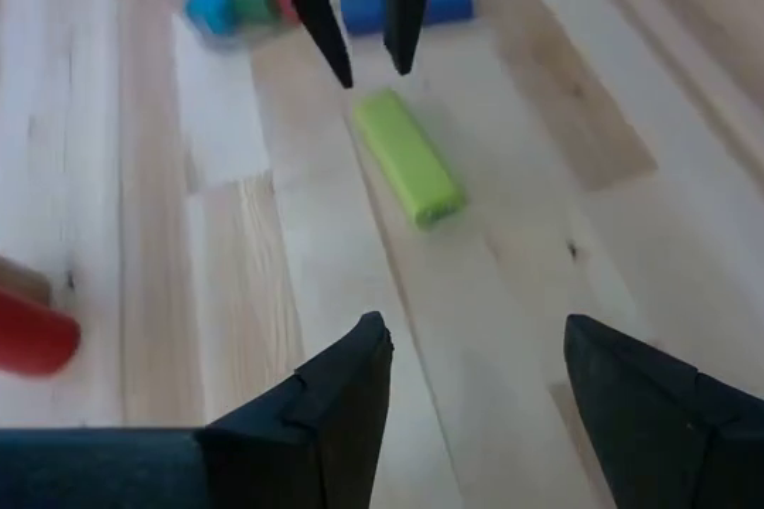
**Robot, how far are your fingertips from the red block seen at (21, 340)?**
19 cm

